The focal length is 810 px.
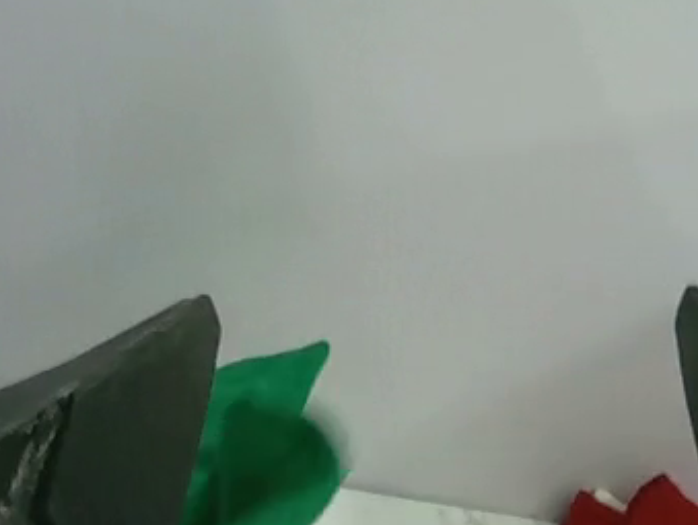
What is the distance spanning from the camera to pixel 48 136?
0.634 meters

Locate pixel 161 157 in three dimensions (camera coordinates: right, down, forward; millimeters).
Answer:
(-145, -83, 652)

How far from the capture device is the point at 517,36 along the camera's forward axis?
1.995 ft

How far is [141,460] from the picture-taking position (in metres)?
0.119

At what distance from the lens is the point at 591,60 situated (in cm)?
62.5

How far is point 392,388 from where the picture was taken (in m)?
0.840

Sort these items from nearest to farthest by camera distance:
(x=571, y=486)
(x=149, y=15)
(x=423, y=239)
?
1. (x=149, y=15)
2. (x=423, y=239)
3. (x=571, y=486)

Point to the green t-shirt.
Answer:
(246, 486)

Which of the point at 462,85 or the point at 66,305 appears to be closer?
the point at 462,85

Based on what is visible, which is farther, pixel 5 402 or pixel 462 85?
pixel 462 85

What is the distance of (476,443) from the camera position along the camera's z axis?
908mm

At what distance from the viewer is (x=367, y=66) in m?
0.616

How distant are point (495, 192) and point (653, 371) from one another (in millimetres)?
317

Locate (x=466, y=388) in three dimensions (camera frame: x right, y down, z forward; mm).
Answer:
(124, 131, 849)

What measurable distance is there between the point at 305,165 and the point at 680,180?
0.339m

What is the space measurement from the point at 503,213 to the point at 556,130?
0.298 feet

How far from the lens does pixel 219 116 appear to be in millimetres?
633

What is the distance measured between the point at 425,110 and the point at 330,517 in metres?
0.464
